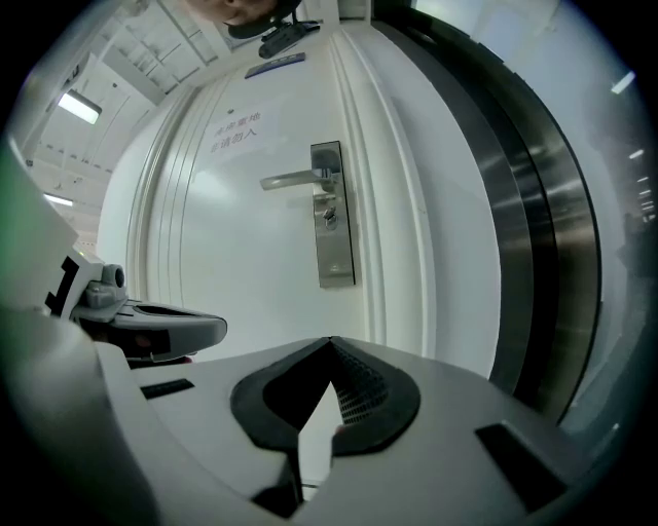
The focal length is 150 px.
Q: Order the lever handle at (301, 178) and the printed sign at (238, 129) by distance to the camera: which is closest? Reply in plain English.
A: Between the printed sign at (238, 129) and the lever handle at (301, 178), the nearer to the camera turns out to be the lever handle.
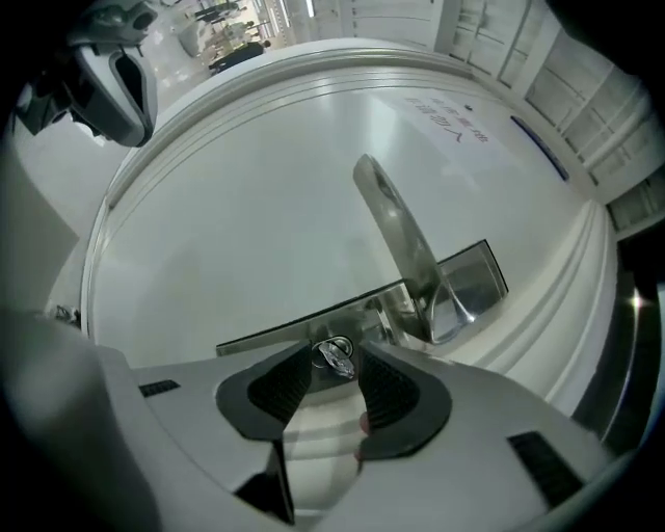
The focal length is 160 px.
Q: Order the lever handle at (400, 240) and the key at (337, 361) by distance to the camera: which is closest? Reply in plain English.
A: Between the key at (337, 361) and the lever handle at (400, 240), the nearer to the camera turns out to be the lever handle.
